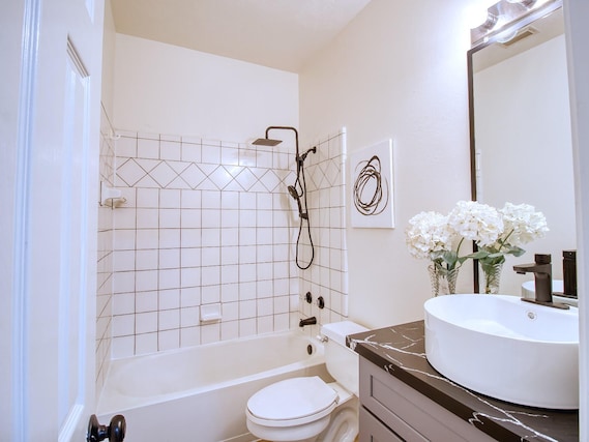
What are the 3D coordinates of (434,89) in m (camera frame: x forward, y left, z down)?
(1.29, -0.65, -0.61)

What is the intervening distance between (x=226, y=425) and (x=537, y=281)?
1700mm

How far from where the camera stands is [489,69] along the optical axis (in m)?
1.08

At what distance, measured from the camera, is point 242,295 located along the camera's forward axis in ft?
7.63

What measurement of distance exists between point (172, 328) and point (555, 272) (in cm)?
221

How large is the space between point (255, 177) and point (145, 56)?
116 centimetres

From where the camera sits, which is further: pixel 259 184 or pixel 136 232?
pixel 259 184

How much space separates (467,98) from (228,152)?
1.69 metres

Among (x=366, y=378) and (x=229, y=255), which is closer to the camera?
(x=366, y=378)

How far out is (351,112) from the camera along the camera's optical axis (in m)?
1.86

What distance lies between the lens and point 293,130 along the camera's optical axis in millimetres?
2518

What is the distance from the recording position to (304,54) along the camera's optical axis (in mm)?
2268

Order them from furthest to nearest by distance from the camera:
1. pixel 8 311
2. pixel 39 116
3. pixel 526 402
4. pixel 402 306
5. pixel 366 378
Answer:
pixel 402 306 > pixel 366 378 > pixel 526 402 > pixel 39 116 > pixel 8 311

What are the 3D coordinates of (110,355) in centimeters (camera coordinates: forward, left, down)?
(190, 123, 90)

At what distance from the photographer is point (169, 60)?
2129 millimetres

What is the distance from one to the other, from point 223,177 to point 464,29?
5.77ft

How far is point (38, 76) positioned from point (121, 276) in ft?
6.37

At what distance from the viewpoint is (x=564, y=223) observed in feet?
2.80

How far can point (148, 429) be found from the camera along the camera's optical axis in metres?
1.48

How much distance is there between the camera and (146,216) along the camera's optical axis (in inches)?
80.7

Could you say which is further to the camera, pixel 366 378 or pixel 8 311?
pixel 366 378

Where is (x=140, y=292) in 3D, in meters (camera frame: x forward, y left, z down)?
(2.02, 1.10, 0.51)

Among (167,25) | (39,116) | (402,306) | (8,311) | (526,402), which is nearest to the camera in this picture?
(8,311)
